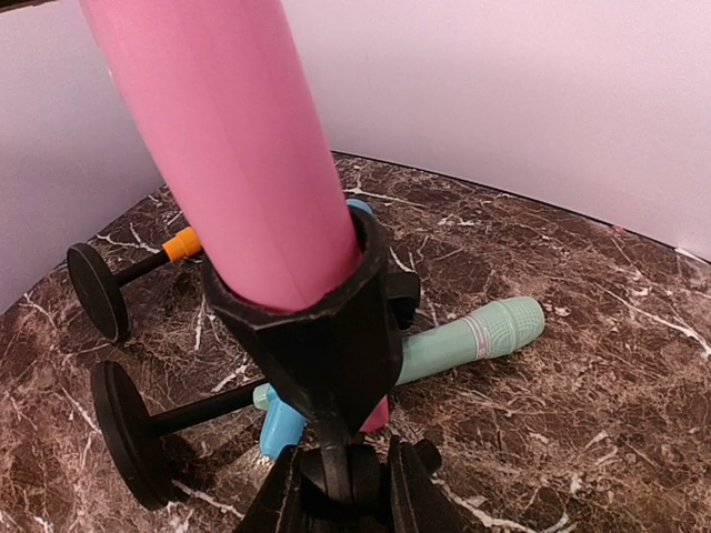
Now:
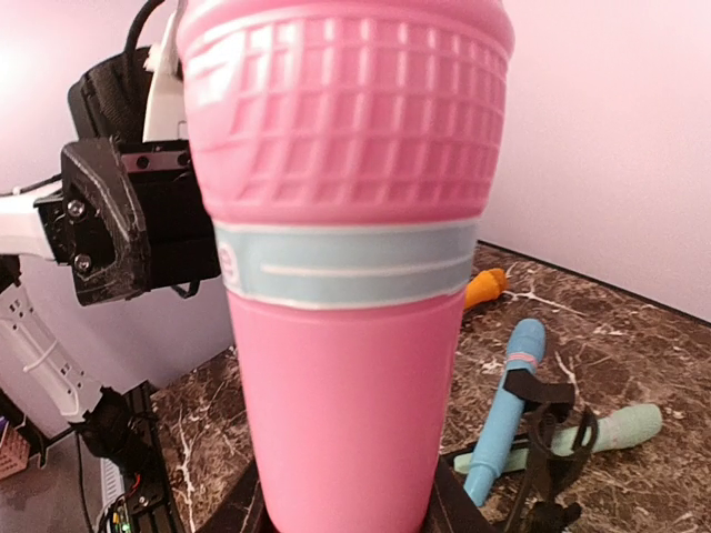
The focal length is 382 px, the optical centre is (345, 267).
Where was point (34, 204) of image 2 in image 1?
out of view
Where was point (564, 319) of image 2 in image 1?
[399, 212]
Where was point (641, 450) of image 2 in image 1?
[521, 358]
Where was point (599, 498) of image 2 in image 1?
[474, 427]
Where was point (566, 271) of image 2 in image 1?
[398, 165]
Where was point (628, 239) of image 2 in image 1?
[473, 121]
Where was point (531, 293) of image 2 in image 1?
[357, 188]
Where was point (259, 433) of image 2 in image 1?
moved
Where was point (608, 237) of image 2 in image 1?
[448, 120]
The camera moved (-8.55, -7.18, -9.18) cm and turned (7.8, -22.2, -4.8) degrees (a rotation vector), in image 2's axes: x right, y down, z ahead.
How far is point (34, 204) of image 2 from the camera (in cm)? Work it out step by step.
Same point in image 1: out of view, so can't triangulate
Depth ≈ 23.5 cm
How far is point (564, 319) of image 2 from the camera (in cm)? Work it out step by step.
Same point in image 1: (399, 212)
Lens distortion: too large to triangulate
Depth ≈ 50.1 cm
